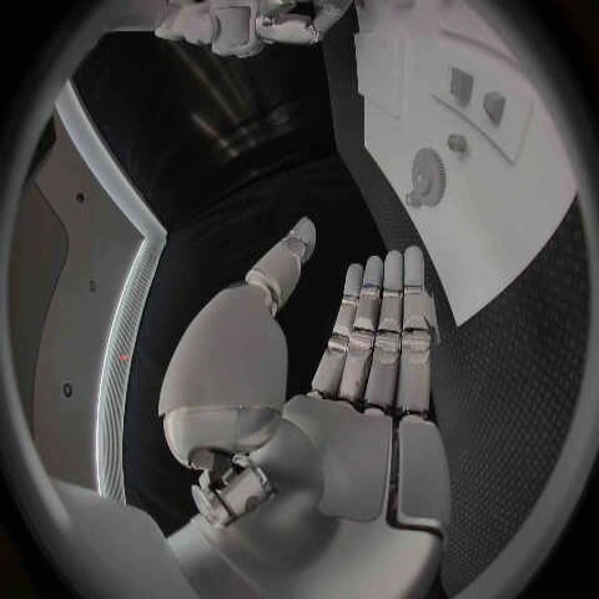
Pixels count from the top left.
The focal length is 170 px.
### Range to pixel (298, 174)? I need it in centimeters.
129.0 cm.

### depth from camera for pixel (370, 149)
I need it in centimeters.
31.4 cm.

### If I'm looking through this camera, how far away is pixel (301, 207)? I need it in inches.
45.6 in.

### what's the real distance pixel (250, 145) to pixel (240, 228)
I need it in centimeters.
53.9 cm.

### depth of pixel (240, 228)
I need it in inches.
48.6 in.

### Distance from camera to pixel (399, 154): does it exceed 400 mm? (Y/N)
N.

